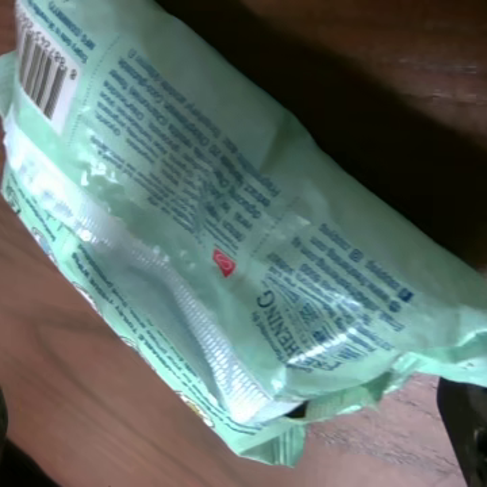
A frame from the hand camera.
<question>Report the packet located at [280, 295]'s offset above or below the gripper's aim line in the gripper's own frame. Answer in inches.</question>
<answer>1.2 inches up</answer>
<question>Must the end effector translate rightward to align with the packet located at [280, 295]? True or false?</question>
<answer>True</answer>
